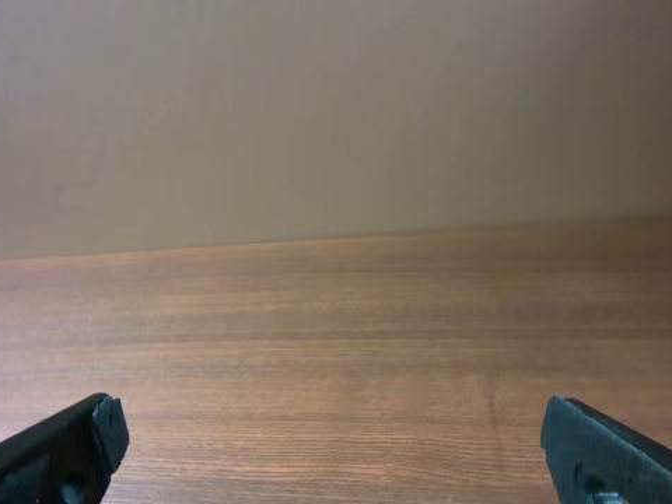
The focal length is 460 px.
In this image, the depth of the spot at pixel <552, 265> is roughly 50.3 centimetres.
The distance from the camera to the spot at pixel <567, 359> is 37.0 centimetres.
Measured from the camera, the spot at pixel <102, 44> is 53.9 centimetres away.
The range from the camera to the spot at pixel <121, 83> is 56.0 centimetres.
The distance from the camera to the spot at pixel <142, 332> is 47.6 centimetres.
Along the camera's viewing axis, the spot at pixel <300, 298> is 50.1 centimetres out.
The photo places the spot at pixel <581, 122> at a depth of 53.7 centimetres.
